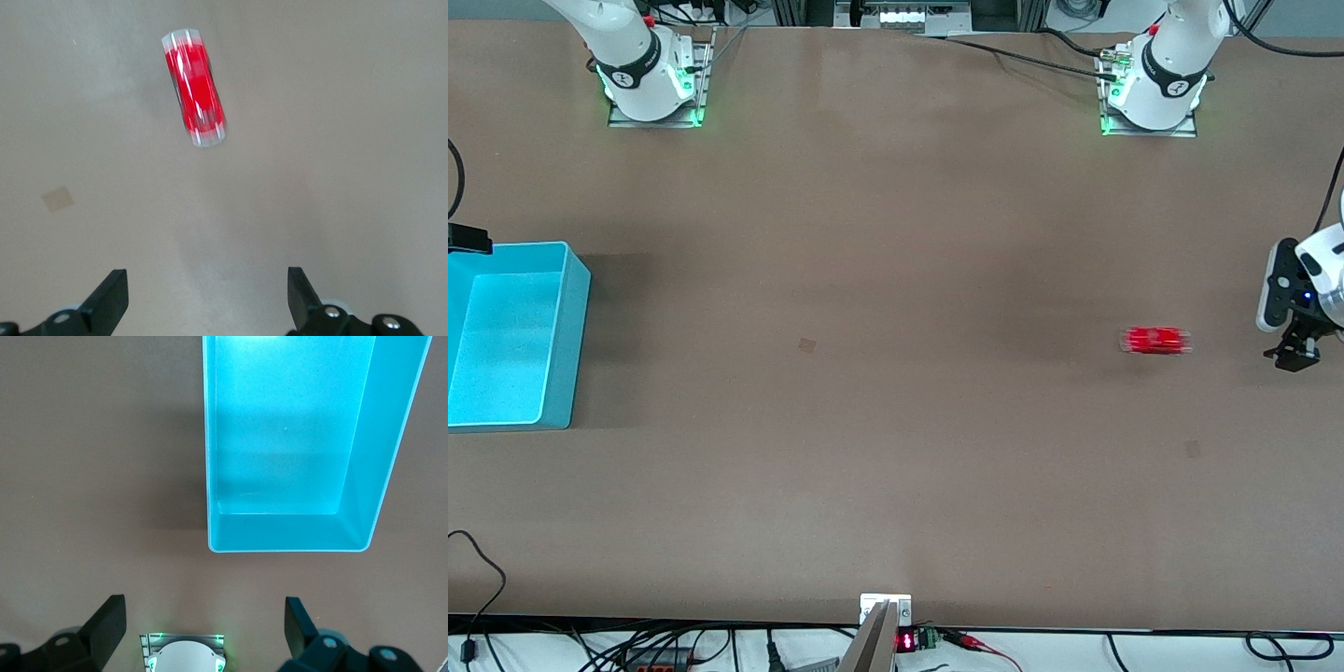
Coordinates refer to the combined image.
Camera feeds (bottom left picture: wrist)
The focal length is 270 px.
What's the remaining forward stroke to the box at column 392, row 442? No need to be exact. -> Around 19 centimetres to go.
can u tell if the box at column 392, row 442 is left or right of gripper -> Easy: right.
